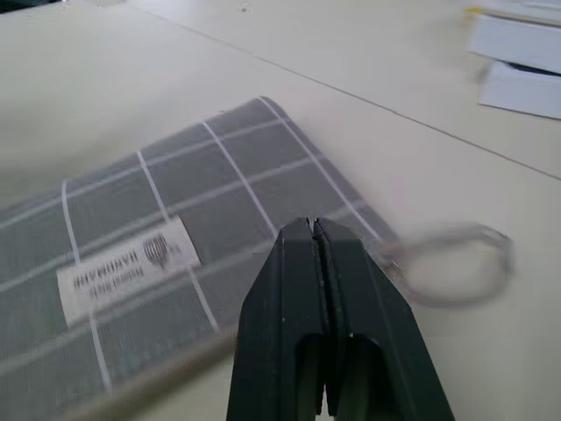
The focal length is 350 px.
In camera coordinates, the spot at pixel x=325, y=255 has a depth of 7.4 cm.
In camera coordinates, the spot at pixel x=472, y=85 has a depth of 26.8 cm.
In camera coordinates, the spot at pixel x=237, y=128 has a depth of 19.1 cm.
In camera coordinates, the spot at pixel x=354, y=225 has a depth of 14.6 cm.
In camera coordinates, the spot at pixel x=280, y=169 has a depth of 17.1 cm.
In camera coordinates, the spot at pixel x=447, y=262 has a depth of 15.2 cm.
